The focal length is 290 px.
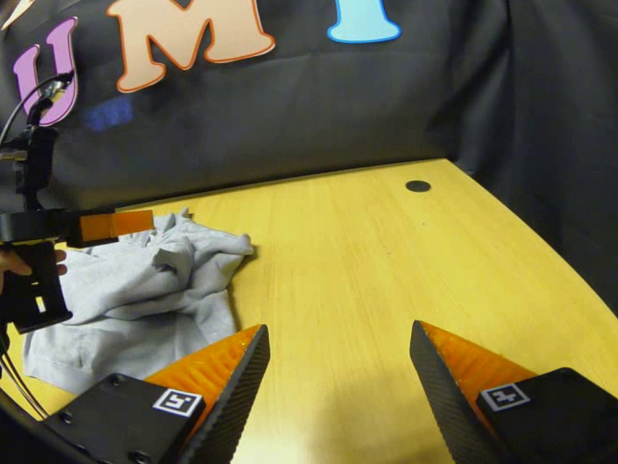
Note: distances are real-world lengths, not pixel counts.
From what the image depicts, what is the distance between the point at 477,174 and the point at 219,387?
0.85m

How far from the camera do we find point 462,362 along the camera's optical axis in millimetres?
94

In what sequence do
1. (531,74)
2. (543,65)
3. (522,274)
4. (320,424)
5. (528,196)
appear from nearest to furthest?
1. (320,424)
2. (522,274)
3. (543,65)
4. (531,74)
5. (528,196)

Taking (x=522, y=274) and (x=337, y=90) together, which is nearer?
(x=522, y=274)

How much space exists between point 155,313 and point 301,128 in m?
0.52

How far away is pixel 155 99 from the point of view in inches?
20.46

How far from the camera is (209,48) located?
0.46 metres

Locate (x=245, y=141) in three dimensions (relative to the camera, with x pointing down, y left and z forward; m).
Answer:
(-0.235, 0.153, 0.614)

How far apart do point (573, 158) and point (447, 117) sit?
37.5cm

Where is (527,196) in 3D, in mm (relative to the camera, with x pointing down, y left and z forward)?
(-112, -651, 653)

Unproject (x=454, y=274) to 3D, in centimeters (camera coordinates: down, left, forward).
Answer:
(6.9, -19.3, 33.8)

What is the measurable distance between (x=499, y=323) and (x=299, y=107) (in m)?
0.59

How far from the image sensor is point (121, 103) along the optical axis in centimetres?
50.5

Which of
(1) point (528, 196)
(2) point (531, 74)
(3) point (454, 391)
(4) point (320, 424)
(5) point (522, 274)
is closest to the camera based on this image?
(3) point (454, 391)

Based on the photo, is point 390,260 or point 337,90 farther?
point 337,90

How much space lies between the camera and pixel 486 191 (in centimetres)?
48.9

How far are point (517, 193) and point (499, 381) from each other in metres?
0.86

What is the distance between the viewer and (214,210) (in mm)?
612

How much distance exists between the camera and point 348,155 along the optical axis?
65.0 centimetres

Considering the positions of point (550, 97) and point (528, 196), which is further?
point (528, 196)

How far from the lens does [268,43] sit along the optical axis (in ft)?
1.56

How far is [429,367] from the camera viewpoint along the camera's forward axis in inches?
4.32

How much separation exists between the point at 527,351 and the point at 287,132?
0.64 metres
